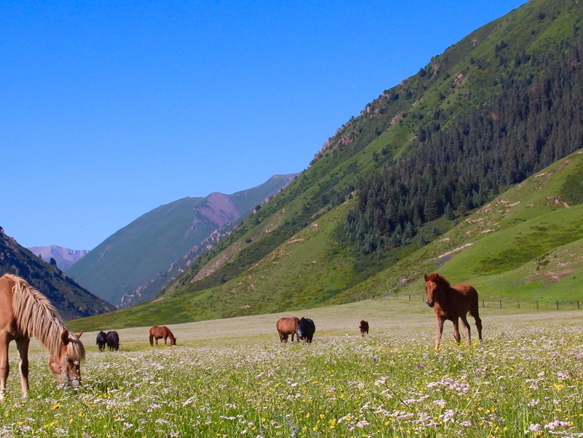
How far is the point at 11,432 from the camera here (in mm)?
7741

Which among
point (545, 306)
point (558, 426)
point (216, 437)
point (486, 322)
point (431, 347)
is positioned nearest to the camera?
point (558, 426)

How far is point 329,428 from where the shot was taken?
25.8ft

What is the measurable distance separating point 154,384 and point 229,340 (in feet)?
134

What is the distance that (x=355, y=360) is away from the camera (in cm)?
1744

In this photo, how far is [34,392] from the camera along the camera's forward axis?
519 inches

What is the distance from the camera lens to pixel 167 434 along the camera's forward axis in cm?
802

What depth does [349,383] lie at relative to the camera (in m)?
11.2

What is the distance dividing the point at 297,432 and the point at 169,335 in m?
50.1

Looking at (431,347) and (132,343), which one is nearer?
(431,347)

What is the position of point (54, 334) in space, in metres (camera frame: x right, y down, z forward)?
(-5.74, 2.81, 14.84)

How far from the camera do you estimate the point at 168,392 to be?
10.9 metres

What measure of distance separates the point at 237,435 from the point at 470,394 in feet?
10.5

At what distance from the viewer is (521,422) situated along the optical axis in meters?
7.54

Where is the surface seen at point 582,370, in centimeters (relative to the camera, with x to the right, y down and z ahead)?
(465, 246, 1035)

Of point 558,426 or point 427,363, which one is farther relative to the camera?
point 427,363

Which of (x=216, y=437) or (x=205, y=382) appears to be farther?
(x=205, y=382)

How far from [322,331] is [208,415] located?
172 feet

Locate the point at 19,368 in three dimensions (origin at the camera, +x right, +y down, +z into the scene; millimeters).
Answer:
(-6935, 3808, 15503)

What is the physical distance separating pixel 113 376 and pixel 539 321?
43.6 meters

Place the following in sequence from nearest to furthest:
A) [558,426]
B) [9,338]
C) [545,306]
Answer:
[558,426], [9,338], [545,306]

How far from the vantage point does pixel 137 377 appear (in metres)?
13.6

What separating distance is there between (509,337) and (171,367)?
1334 centimetres
